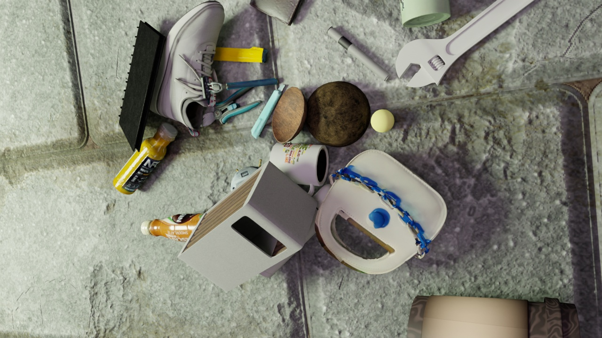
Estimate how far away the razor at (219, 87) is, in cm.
81.3
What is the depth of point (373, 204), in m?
0.672
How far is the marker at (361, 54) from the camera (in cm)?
76.5
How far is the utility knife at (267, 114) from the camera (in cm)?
84.0
